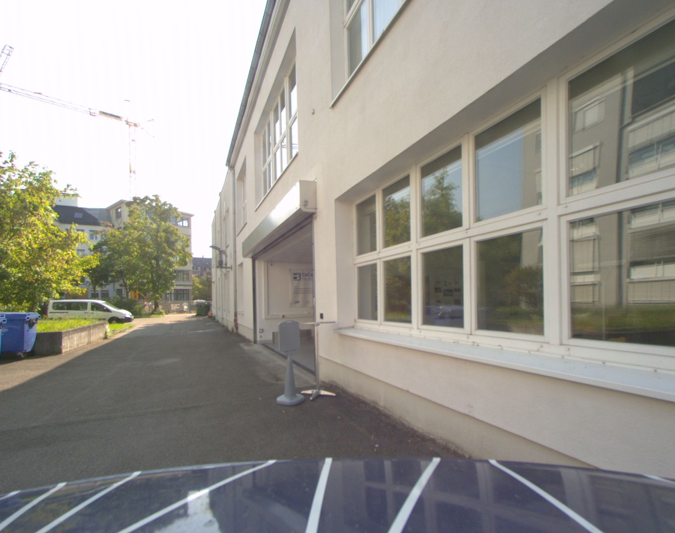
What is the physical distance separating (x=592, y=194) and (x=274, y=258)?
808cm

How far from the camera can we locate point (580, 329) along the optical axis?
2198 millimetres

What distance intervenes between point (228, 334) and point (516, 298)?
13622 mm

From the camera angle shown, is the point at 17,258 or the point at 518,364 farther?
the point at 17,258

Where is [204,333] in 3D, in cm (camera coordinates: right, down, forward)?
(-730, 367, 1698)

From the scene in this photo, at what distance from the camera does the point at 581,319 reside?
7.34 ft

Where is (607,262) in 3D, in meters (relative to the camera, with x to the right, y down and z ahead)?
(6.37, -0.08, 7.76)

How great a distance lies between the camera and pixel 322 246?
5.52 metres

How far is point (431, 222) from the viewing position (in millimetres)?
5607

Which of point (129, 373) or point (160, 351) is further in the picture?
point (160, 351)

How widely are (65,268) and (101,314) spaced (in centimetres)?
963

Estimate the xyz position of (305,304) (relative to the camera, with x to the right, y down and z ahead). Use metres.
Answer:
(-1.28, 1.52, 12.40)

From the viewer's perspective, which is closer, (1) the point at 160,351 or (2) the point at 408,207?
(2) the point at 408,207

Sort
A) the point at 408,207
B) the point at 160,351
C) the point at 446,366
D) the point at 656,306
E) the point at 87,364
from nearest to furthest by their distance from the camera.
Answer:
1. the point at 446,366
2. the point at 408,207
3. the point at 656,306
4. the point at 87,364
5. the point at 160,351

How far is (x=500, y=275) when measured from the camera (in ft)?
23.2

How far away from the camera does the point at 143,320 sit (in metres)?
27.3

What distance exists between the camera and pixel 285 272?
12.2 meters

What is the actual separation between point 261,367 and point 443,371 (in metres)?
6.05

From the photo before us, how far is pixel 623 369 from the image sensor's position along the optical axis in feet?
6.69

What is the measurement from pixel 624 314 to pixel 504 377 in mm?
6969

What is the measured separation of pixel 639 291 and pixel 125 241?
45307 millimetres

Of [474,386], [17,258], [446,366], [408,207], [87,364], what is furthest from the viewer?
[17,258]

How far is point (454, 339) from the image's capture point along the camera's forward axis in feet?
23.4
